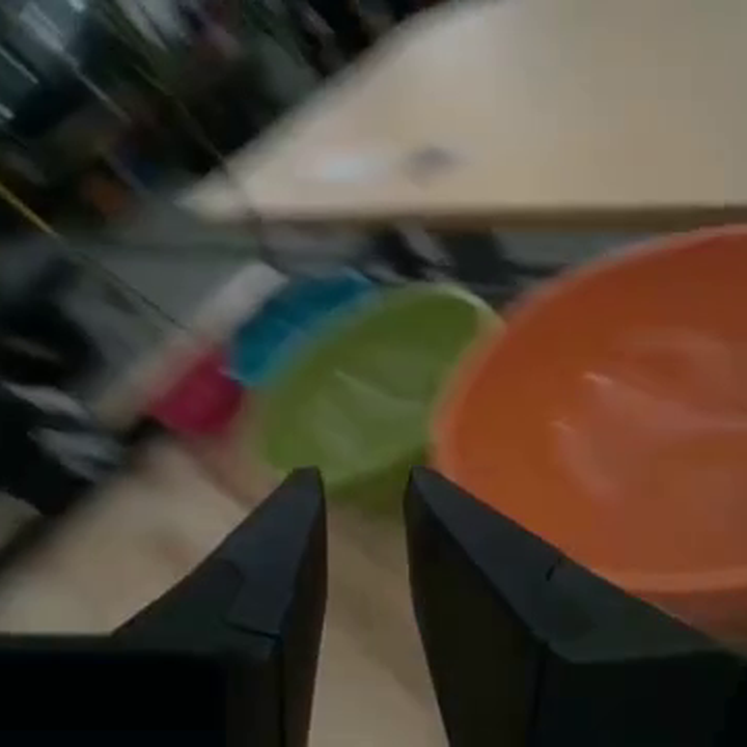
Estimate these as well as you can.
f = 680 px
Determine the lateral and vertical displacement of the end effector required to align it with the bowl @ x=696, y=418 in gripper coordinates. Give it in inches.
7.7 inches to the right / 3.4 inches down.
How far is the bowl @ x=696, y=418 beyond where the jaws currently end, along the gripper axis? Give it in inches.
8.7 inches.
